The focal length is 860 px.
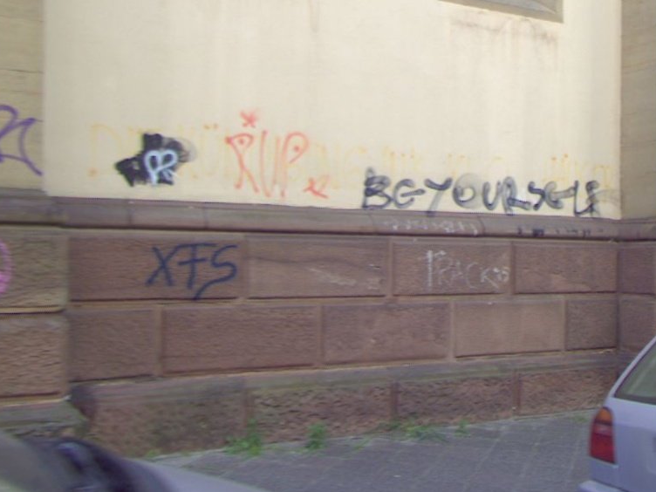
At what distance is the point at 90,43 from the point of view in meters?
6.05

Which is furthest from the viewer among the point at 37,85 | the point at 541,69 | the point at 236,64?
the point at 541,69

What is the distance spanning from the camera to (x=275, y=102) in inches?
260

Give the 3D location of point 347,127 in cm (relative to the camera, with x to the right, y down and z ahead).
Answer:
(17, -90, 684)

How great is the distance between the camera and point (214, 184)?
6.43 m

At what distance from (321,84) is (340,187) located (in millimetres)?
784

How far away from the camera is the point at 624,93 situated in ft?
25.9

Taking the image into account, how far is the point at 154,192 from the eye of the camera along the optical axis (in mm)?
6231

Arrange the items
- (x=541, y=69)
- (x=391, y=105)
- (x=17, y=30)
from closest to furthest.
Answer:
(x=17, y=30) → (x=391, y=105) → (x=541, y=69)

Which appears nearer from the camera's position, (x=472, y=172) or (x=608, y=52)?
(x=472, y=172)

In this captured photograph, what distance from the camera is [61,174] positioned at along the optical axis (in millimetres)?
5984

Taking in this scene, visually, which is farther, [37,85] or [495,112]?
[495,112]

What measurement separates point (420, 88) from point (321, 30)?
972 mm

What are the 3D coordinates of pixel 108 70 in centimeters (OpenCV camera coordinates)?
(-148, -116, 610)

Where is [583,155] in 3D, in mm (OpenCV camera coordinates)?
(2421, -819, 7919)

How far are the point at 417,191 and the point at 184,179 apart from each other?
1.93m

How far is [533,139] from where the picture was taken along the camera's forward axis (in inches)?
301

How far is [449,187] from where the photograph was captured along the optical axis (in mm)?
7263

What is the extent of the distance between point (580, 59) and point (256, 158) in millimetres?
3366

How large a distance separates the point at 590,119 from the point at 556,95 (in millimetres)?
460

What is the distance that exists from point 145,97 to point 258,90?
0.84 metres

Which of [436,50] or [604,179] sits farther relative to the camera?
[604,179]

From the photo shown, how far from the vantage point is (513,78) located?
7544mm
